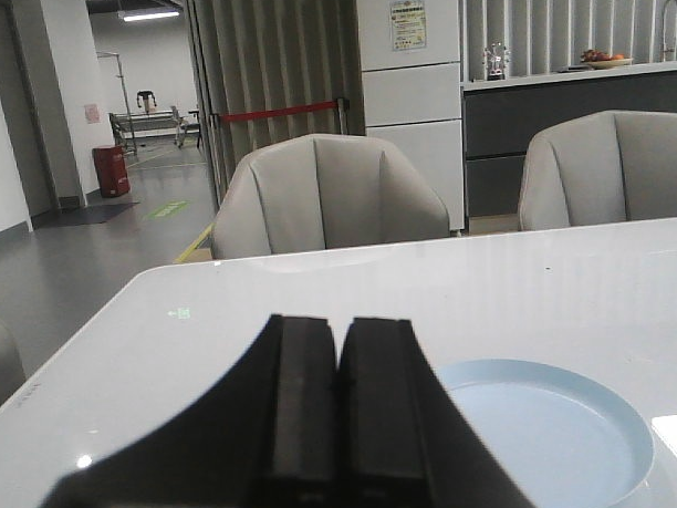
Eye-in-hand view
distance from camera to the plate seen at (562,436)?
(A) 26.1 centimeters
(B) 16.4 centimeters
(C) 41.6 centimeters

C

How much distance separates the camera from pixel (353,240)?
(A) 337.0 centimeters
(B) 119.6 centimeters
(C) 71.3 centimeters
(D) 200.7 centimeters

B

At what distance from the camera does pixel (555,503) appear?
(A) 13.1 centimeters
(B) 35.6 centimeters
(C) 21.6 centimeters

B

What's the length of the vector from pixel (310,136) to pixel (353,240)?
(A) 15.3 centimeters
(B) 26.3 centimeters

B

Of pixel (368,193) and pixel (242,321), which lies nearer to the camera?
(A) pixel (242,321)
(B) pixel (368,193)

A

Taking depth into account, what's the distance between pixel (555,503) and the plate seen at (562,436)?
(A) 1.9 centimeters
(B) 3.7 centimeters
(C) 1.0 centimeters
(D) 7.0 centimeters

D

